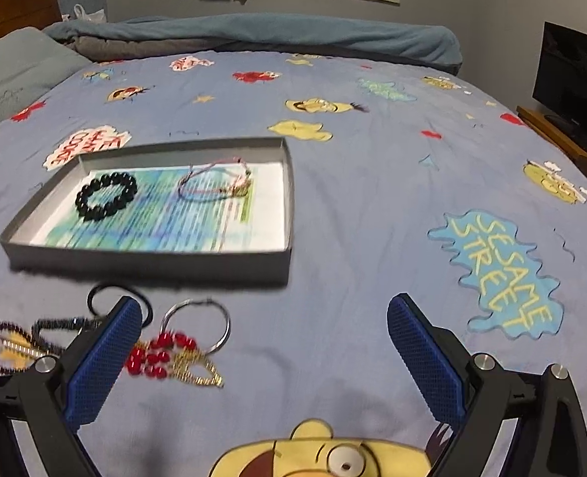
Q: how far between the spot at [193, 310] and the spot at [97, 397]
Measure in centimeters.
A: 14.7
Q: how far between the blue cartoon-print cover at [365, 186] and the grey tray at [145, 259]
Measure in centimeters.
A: 24.2
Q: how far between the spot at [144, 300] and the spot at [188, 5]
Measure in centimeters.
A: 235.8
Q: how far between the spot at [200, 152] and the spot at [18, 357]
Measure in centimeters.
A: 30.3
